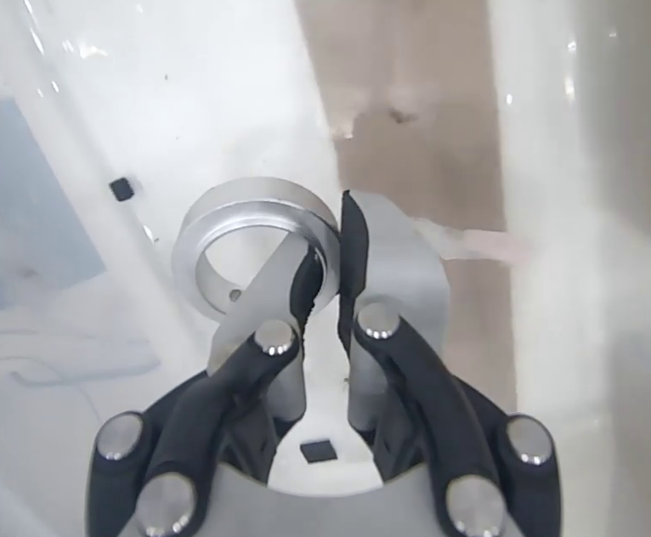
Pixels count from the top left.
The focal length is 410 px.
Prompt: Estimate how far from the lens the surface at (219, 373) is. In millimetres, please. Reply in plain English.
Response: It's roughly 81 mm from the lens.

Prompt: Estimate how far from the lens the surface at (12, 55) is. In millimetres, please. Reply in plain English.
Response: It's roughly 131 mm from the lens.

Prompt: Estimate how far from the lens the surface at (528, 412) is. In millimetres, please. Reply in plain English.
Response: It's roughly 195 mm from the lens.

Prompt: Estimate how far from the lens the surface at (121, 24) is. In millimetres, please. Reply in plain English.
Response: It's roughly 124 mm from the lens.

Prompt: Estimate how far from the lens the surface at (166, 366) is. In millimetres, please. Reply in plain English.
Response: It's roughly 200 mm from the lens.

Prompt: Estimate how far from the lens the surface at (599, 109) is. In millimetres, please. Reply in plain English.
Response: It's roughly 125 mm from the lens.

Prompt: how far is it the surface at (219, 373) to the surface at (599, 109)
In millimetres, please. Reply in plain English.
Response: Estimated: 138 mm.

